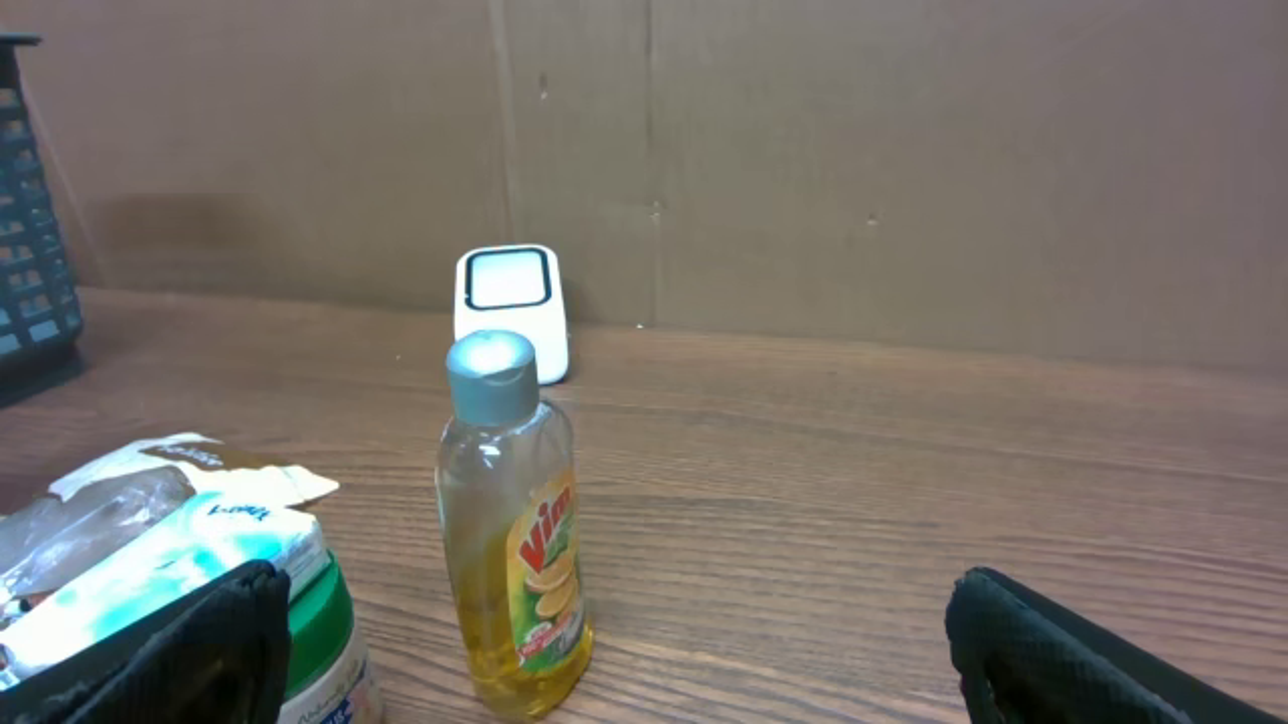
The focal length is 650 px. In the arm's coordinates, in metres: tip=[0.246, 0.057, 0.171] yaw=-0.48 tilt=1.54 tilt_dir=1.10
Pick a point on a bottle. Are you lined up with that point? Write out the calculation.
Bottle: pixel (508, 489)
Where the gripper would land, going straight down: below the image
Error right in the image ≈ -0.050 m
Error up in the image ≈ 0.120 m
Image right, in the arm's axes = (cos(yaw), sin(yaw)) = (cos(-0.48), sin(-0.48)) = (0.887, -0.462)
Image up, in the arm's axes = (-sin(yaw), cos(yaw)) = (0.462, 0.887)
Move = error right × image right + error up × image up = -0.050 × (0.887, -0.462) + 0.120 × (0.462, 0.887) = (0.011, 0.130) m
Goal = tip + move = (0.246, 0.057) + (0.011, 0.130) = (0.257, 0.187) m
Length of the move = √(0.011² + 0.130²) = 0.130 m
Lined up (within 0.02 m)? 0.130 ≥ 0.02, so no
